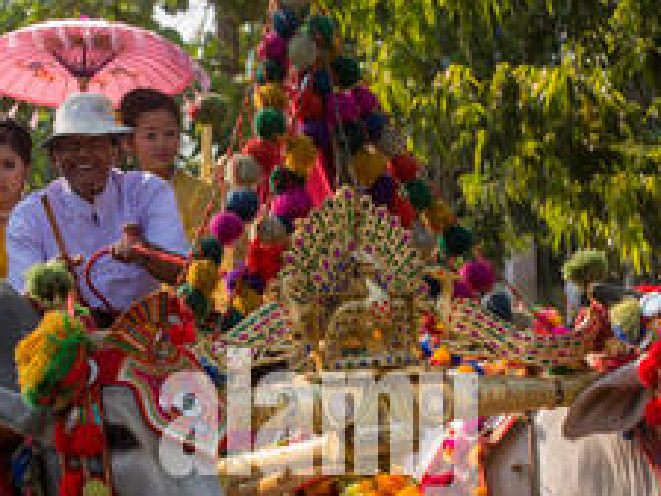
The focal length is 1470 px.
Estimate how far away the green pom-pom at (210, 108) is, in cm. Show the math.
Edges: (192, 110), (229, 110)
Physical size ≈ 18.8 cm
Size in pixels = 229 - 192 = 37 px
Distance = focal length × physical size / size in pixels = 1470 × 18.8 / 37 = 746.9 cm
